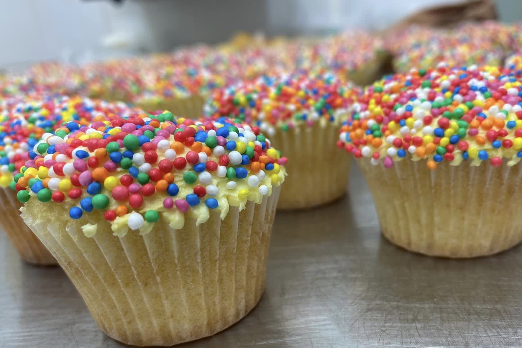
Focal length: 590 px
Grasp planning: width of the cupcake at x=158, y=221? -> around 6.8 centimetres
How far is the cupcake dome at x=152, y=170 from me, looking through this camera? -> around 14.9 centimetres
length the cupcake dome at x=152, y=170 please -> around 6.8 centimetres
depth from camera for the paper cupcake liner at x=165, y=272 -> around 16.0 centimetres
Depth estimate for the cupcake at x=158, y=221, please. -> around 14.9 centimetres
